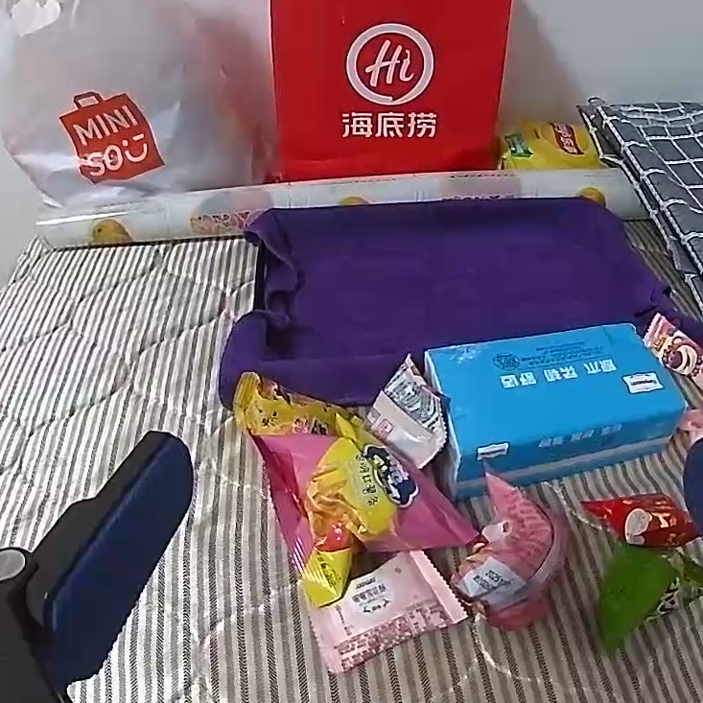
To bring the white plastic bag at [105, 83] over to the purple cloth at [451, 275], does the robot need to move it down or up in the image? down
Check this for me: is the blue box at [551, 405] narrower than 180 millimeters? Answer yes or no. Yes
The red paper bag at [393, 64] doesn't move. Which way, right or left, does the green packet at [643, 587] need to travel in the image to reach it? left
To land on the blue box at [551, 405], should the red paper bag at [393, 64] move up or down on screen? down
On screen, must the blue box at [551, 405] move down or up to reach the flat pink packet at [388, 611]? down
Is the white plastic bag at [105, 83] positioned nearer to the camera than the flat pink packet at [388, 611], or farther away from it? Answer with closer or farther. farther
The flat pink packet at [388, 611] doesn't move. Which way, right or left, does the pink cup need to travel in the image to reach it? left
